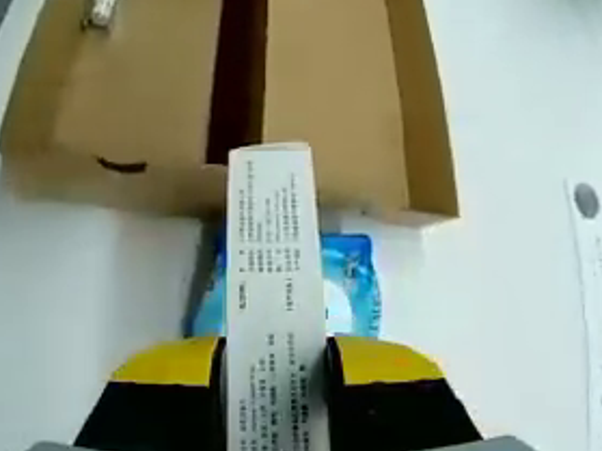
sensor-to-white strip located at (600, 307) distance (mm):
388
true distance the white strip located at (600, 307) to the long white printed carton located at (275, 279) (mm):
412
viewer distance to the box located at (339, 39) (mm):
334
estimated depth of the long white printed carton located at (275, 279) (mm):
130
